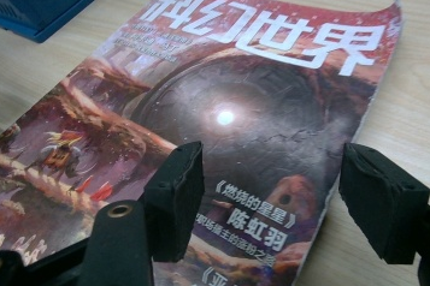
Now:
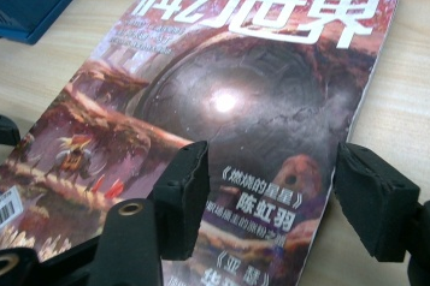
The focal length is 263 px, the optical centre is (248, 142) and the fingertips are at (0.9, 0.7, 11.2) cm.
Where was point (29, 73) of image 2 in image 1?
[31, 73]
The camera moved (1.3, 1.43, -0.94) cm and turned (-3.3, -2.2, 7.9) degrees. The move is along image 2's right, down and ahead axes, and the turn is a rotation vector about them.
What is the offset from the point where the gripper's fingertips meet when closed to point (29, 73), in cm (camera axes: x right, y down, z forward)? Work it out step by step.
In image 1: (31, 73)
Lens distortion: small
Corrected for the turn = (31, 73) rotated by (3.3, 2.2, -7.9) degrees = (37, 89)
Parallax in y = 89 - 73 = 16 px
Pixels from centre = 89 - 142 = -53 px
Depth = (focal length · move down - pixels from centre · move ahead) / parallax = (263 · 1.43 - (-53) · (-0.94)) / 16 = (376.09 - 49.82) / 16 = 326.27 / 16 = 20.4 cm
Right of the camera ≈ -17.2 cm
Down from the camera ≈ -5.4 cm
From the fingertips = (right, down, depth) - fingertips = (-17.2, -5.4, 20.4) - (0.9, 0.7, 11.2) = (-18.1, -6.1, 9.2) cm
Would the fingertips close on that exact spot? no
